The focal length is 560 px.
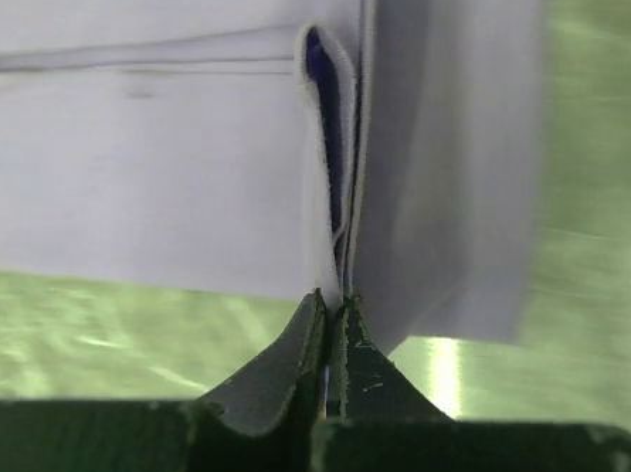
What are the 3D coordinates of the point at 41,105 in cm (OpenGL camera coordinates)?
(-13.9, 6.6, -29.3)

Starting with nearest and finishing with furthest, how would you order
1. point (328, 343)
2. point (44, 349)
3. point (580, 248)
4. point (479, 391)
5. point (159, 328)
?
1. point (328, 343)
2. point (580, 248)
3. point (479, 391)
4. point (159, 328)
5. point (44, 349)

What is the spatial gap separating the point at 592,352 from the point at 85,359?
0.251 metres

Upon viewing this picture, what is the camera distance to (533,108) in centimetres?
20.7

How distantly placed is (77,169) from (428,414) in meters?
0.258

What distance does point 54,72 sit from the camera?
0.943 feet

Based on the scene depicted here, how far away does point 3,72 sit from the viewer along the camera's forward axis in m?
0.300

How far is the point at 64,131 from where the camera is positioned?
0.289m

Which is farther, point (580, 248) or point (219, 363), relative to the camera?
point (219, 363)

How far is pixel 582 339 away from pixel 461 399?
0.182 feet

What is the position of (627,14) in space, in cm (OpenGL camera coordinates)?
(11.2, 8.0, -19.2)

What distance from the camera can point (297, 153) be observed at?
0.245 meters

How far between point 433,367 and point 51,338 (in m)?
0.209

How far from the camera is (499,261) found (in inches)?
8.57

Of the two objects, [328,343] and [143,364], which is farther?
[143,364]

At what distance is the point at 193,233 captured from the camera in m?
0.270

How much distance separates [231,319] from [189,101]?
0.104 metres

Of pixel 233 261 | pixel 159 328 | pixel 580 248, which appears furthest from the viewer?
pixel 159 328

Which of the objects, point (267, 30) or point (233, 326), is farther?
point (233, 326)

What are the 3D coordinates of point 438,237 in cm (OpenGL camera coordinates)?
(5.0, -0.1, -22.1)

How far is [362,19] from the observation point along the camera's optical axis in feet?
0.718

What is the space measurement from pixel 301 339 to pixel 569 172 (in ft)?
0.471

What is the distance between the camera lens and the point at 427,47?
0.213m
